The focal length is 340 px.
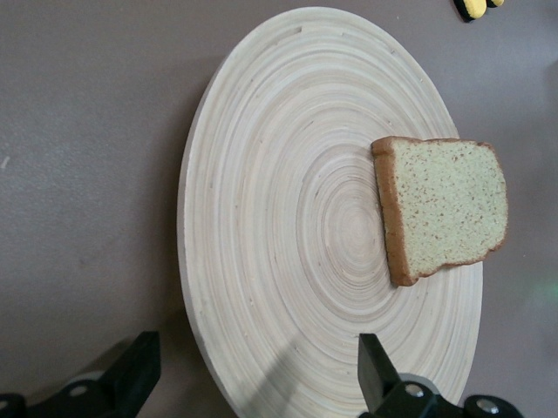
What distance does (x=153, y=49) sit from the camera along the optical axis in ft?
0.59

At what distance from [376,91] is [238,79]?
14.1 centimetres

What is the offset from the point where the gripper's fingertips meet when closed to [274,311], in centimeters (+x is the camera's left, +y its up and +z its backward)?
(-0.6, 0.9, -1.8)

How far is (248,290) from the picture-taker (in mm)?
170

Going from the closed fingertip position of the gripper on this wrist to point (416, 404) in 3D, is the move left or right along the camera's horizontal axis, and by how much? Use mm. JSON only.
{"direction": "right", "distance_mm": 49}

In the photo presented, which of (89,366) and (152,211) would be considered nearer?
(89,366)

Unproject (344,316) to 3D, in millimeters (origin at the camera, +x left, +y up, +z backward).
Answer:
(-43, -70, -227)

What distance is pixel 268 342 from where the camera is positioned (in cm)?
17.2

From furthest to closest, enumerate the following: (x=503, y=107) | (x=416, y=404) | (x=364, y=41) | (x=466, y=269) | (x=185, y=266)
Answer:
(x=503, y=107), (x=466, y=269), (x=364, y=41), (x=185, y=266), (x=416, y=404)

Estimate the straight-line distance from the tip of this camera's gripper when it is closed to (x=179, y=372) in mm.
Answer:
45

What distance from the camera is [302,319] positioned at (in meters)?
0.20

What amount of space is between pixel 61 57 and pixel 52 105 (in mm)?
24

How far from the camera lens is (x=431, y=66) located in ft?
1.28

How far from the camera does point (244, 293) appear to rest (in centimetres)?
16.6

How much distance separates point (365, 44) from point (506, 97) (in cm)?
45.0

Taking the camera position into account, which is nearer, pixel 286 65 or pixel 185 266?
pixel 185 266

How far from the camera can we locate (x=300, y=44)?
0.20m

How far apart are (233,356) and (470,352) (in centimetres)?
23.3

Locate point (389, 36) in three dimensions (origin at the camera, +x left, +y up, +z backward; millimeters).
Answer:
(-82, 135, -256)

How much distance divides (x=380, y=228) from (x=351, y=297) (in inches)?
2.54

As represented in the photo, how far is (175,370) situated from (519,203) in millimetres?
567

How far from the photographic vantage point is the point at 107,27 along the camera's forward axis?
0.544 ft

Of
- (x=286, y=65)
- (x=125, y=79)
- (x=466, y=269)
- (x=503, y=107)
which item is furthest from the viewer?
(x=503, y=107)

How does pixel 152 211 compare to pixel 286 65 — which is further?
pixel 286 65

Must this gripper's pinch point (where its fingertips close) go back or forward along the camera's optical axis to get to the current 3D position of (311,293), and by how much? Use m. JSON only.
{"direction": "forward", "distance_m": 0.047}

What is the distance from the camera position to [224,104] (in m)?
0.16

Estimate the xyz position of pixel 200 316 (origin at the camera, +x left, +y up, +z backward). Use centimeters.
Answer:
(3.3, -4.2, -13.7)
